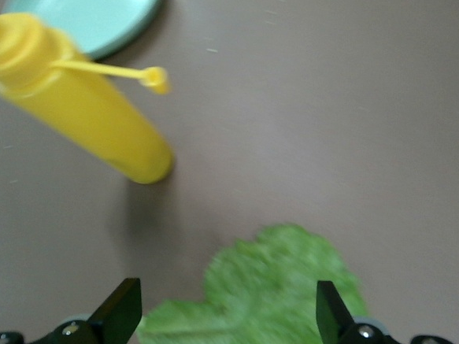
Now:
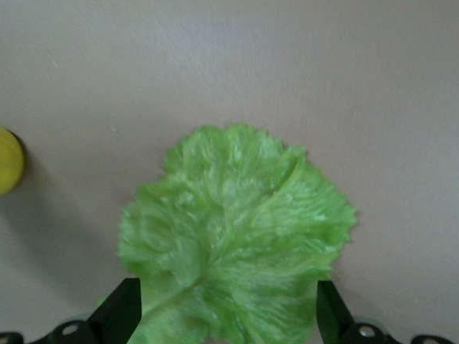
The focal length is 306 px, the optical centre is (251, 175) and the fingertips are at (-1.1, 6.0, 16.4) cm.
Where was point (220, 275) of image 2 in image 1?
[253, 334]
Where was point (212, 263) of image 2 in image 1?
[250, 321]
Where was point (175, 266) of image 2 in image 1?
[231, 307]
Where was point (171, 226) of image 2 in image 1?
[244, 279]
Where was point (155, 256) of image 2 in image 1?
[224, 291]
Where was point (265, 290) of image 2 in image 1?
out of view
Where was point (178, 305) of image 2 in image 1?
[208, 339]
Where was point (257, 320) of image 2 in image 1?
out of view
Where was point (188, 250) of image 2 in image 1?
[244, 302]
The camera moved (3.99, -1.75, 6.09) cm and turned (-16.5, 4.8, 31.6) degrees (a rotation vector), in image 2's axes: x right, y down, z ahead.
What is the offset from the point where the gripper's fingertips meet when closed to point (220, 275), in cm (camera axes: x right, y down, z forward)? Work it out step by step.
Match in image 1: (253, 334)
Lens distortion: small
Without the rotation = (253, 334) rotated by (16.5, -4.8, -31.6) degrees = (282, 222)
Parallax in x = 282 - 220 = 62 px
Pixels from centre = 282 - 251 = 31 px
Depth = (focal length * move right - pixels from centre * move ahead) / parallax = (306 * 3.99 - 31 * 6.09) / 62 = (1220.94 - 188.79) / 62 = 1032.15 / 62 = 16.6 cm
Right of the camera = (x - centre x) * depth / focal length = (220 - 251) * 16.6 / 306 = -1.7 cm
Down from the camera = (y - centre y) * depth / focal length = (275 - 175) * 16.6 / 306 = 5.4 cm
Offset = (right, down, depth) - fingertips = (-1.7, 5.4, 16.6) - (-1.1, 6.0, 16.4) = (-0.6, -0.6, 0.2) cm
Between the fingers? yes
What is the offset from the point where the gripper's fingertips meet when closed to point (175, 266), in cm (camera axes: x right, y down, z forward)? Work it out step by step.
Match in image 1: (231, 307)
Lens distortion: small
Without the rotation = (231, 307) rotated by (16.5, -4.8, -31.6) degrees = (253, 214)
Parallax in x = 253 - 175 = 78 px
Pixels from centre = 253 - 251 = 2 px
Depth = (focal length * move right - pixels from centre * move ahead) / parallax = (306 * 3.99 - 2 * 6.09) / 78 = (1220.94 - 12.18) / 78 = 1208.76 / 78 = 15.5 cm
Right of the camera = (x - centre x) * depth / focal length = (175 - 251) * 15.5 / 306 = -3.8 cm
Down from the camera = (y - centre y) * depth / focal length = (266 - 175) * 15.5 / 306 = 4.6 cm
Offset = (right, down, depth) - fingertips = (-3.8, 4.6, 15.5) - (-1.1, 6.0, 16.4) = (-2.7, -1.4, -0.9) cm
Between the fingers? maybe
